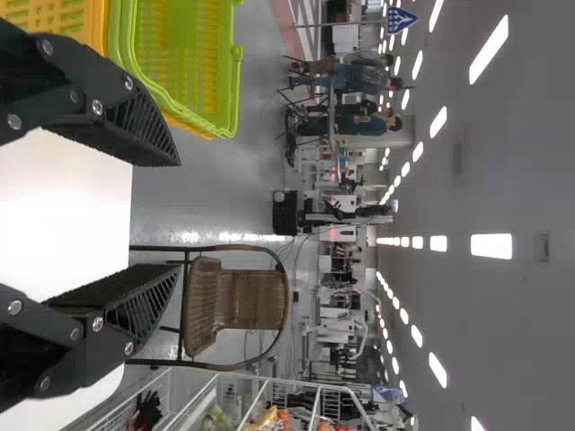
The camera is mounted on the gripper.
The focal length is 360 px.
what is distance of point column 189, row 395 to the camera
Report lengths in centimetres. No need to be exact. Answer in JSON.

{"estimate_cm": 237}

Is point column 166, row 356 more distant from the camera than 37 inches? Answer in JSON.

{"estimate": true}

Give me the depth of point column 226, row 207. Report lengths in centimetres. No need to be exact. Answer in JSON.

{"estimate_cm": 302}

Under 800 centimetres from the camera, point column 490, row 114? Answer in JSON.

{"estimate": true}

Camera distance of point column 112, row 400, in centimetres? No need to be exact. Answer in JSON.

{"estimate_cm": 160}

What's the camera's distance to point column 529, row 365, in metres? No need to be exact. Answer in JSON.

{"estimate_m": 3.29}

